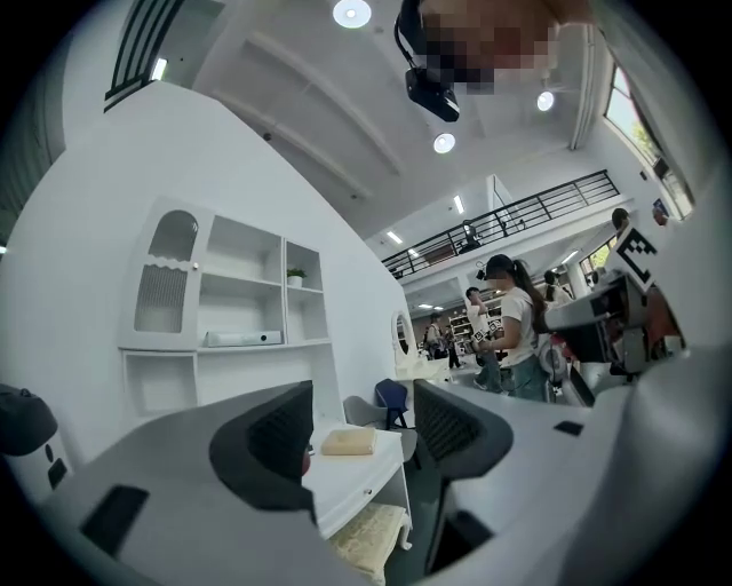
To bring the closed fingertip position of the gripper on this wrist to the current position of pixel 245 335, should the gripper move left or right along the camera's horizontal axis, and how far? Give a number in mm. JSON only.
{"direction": "left", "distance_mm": 522}

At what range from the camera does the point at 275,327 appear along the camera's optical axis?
0.874 meters

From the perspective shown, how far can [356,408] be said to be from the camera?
1282 millimetres

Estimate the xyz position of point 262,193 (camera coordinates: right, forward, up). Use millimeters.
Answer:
(-842, 1191, 853)

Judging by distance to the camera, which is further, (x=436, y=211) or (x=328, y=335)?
(x=436, y=211)

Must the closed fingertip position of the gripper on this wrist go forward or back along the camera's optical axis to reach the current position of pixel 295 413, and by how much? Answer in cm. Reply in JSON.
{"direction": "back", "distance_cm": 3.6}

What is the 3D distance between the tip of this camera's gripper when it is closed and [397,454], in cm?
86.0

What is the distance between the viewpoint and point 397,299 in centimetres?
269.4

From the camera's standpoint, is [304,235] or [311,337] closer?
[311,337]

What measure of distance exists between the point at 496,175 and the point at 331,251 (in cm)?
571.0

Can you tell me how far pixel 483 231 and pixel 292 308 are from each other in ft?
16.180

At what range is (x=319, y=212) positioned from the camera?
176.7cm

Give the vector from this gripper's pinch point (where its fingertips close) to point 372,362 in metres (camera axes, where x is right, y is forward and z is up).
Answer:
(0.080, 1.599, -0.628)

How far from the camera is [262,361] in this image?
0.895 m

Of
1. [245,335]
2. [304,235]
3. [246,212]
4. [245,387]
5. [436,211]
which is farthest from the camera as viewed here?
[436,211]

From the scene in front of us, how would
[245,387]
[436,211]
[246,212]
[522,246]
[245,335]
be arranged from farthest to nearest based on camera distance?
[436,211] > [522,246] > [246,212] > [245,387] > [245,335]

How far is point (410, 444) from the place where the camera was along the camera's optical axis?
1009 mm

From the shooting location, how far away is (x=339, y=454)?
0.577m

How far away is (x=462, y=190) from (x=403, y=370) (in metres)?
5.854

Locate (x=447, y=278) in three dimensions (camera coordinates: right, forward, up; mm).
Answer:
(2192, 4222, 459)

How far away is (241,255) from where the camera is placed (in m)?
0.966

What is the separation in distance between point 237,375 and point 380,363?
139.3 cm

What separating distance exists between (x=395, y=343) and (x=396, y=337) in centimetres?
9.1

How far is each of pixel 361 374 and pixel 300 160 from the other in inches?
212.65

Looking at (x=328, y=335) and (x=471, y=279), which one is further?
(x=471, y=279)

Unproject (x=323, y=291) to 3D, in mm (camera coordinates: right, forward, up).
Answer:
(-267, 1112, 33)

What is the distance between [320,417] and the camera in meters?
1.008
